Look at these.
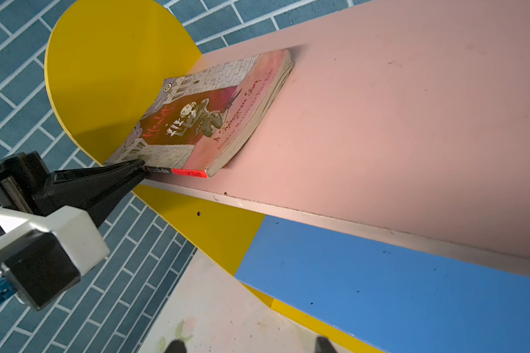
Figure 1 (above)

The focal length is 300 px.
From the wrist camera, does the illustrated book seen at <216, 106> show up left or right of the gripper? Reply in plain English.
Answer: The illustrated book seen at <216, 106>? left.
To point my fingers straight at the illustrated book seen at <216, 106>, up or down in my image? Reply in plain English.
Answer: The answer is up.
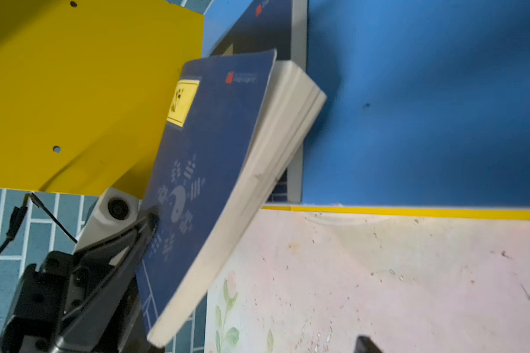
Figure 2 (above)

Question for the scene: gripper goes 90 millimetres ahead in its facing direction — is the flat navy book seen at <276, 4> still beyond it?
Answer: yes
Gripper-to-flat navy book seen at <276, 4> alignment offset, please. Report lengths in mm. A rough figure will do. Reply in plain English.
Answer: 20 millimetres to the right and 95 millimetres up should do it.
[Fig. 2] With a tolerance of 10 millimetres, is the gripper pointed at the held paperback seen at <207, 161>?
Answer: no
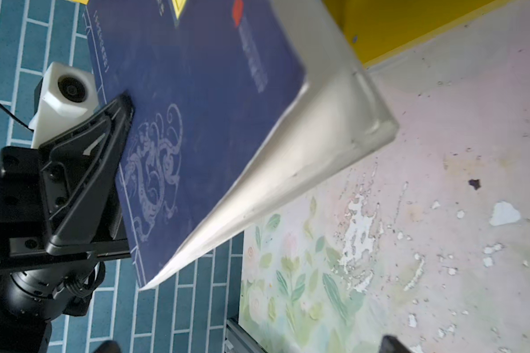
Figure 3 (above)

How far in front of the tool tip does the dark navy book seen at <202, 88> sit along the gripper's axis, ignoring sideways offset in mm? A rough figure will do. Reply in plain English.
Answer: Estimated 42 millimetres.
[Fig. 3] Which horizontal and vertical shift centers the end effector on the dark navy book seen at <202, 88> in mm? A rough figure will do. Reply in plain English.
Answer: The offset is 14 millimetres to the left and 68 millimetres up.
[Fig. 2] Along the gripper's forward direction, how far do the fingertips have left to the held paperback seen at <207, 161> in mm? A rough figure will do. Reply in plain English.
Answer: Approx. 75 millimetres.
